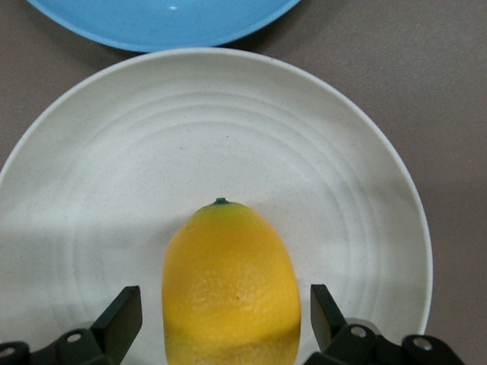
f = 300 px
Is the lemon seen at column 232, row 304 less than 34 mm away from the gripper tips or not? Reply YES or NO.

NO

